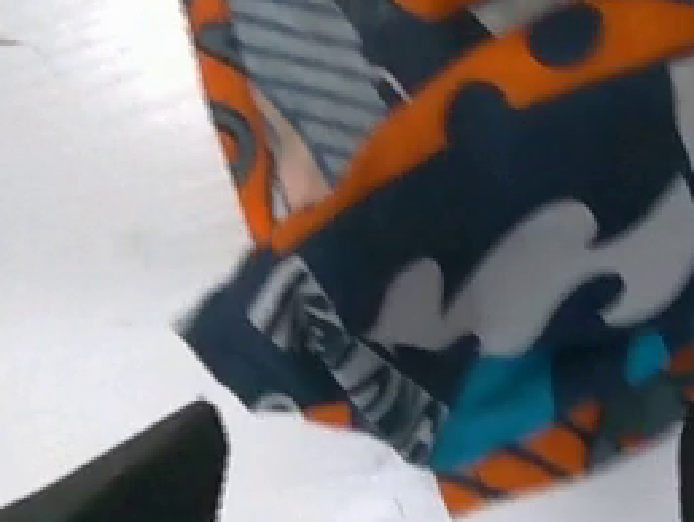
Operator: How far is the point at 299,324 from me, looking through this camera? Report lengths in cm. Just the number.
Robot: 17.0
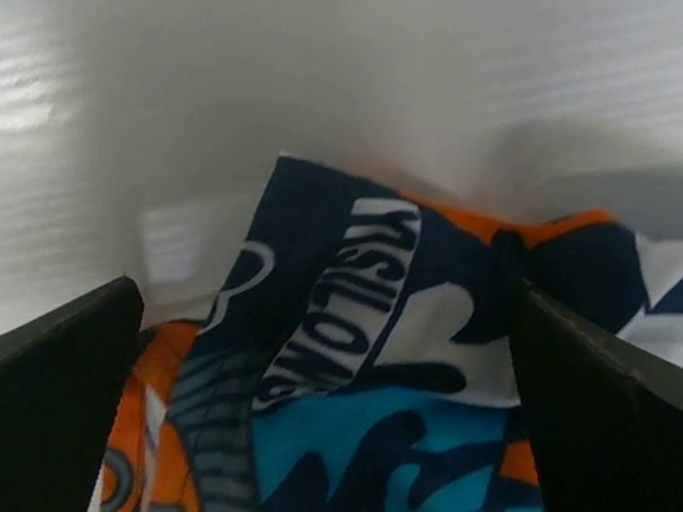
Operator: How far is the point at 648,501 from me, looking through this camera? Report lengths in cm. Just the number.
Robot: 7.9
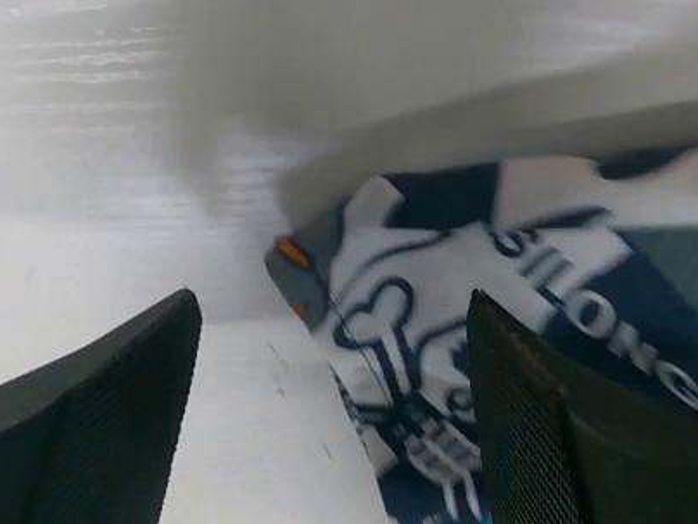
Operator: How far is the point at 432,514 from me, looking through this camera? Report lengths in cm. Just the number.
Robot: 19.7
